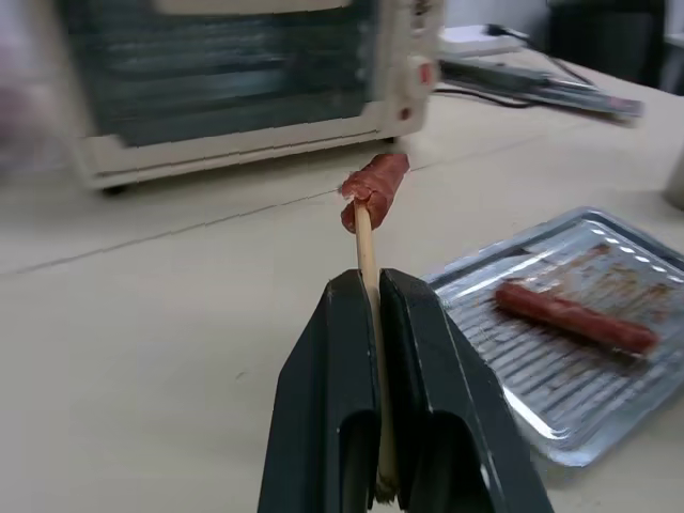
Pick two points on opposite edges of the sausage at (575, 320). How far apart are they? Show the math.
Real span ≈ 1.7 cm
Edges: (572, 331), (581, 304)
Apparent span = √((581 − 572)² + (331 − 304)²) = 28 px
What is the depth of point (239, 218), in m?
0.340
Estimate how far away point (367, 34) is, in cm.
35.8
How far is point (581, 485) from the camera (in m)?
0.184
